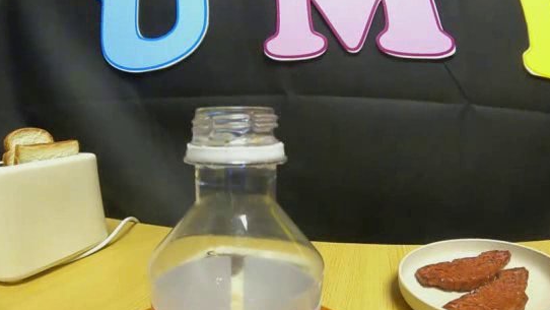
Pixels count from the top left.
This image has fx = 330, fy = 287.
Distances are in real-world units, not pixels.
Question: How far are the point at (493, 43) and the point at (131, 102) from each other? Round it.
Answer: Approximately 0.72 meters

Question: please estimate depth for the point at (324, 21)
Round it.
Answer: Approximately 0.54 meters

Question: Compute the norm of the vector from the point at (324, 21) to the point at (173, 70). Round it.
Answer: Approximately 0.31 meters

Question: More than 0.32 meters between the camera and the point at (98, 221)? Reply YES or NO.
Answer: YES

